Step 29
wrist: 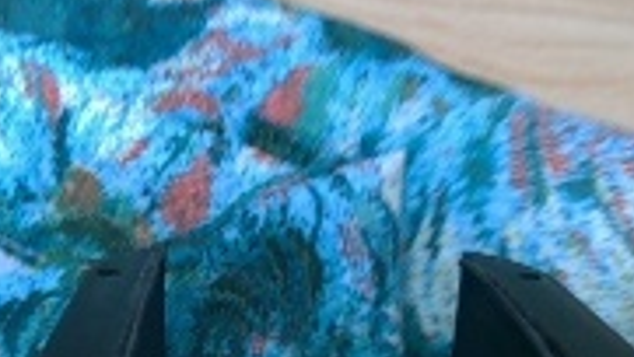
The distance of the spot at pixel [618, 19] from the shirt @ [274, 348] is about 4.4 inches.
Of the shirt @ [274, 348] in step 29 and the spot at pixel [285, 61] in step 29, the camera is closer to the shirt @ [274, 348] in step 29.
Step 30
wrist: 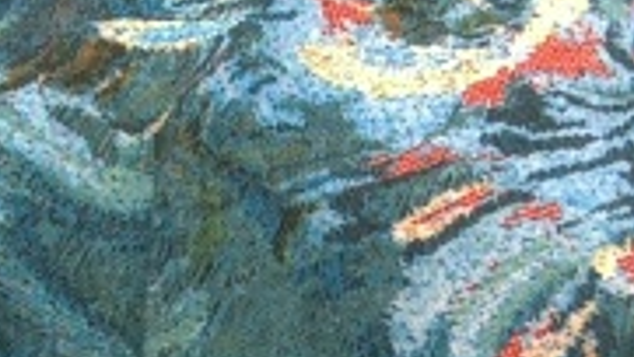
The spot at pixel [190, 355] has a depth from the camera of 3.9 inches.
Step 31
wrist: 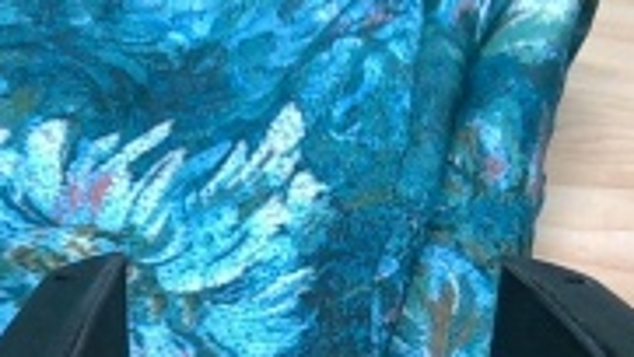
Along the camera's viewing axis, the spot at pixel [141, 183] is 6.6 inches out.
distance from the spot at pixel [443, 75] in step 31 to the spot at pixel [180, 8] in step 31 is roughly 3.1 inches
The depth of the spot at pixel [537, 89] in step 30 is 5.0 inches.
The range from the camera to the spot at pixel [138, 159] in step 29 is 3.9 inches.
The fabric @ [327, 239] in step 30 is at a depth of 4.4 inches.
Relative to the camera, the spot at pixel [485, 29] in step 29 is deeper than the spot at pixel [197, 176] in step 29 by 2.4 inches.
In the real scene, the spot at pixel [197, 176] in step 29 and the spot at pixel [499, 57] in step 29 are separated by 3.1 inches, point to point.
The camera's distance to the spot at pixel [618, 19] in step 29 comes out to 6.4 inches.
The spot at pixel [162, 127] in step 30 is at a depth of 4.8 inches.
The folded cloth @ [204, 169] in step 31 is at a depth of 6.7 inches.
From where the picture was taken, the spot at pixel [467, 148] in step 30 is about 4.8 inches away.
